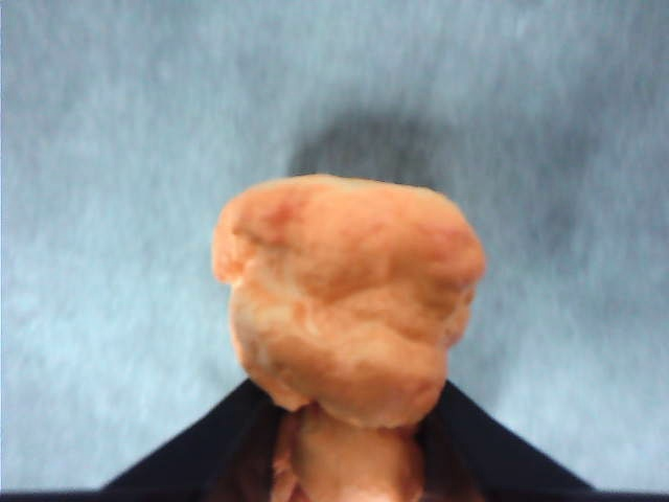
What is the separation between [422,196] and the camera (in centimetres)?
8.5

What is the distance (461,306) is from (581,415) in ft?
0.241

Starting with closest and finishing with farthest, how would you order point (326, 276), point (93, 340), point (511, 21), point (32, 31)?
point (326, 276) < point (511, 21) < point (32, 31) < point (93, 340)

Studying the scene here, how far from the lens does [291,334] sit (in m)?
0.078

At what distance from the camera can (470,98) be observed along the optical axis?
111 mm

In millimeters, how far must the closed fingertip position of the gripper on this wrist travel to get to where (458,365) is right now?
33

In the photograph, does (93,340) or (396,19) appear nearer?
(396,19)

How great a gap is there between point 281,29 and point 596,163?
81 millimetres

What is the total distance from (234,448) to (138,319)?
87mm

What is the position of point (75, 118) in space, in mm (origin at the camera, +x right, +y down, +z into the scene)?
(-74, -37, 132)

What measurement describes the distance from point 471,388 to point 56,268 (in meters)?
0.132

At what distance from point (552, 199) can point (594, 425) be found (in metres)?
0.065

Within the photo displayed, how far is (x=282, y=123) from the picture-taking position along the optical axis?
0.121 metres

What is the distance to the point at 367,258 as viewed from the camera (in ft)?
0.257

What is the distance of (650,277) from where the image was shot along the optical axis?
0.116 meters

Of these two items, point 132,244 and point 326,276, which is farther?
point 132,244

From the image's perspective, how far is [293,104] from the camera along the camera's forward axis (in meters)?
0.119

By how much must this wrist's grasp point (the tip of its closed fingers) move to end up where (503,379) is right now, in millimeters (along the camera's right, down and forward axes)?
(44, 6, 8)

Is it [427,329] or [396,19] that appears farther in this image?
[396,19]

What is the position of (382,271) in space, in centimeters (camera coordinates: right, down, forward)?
(0.7, 0.4, 7.9)

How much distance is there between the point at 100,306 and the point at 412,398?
115 millimetres

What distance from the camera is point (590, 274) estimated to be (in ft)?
0.388

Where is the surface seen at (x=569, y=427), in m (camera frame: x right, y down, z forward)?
(0.063, 0.050, 0.132)

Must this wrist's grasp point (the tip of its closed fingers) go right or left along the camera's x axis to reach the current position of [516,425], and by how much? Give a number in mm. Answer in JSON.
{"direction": "right", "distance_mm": 49}

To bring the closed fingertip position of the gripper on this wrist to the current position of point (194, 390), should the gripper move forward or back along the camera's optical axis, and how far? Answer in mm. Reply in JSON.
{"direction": "forward", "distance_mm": 31}

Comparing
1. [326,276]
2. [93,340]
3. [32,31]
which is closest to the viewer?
[326,276]

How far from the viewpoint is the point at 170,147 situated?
12.9 cm
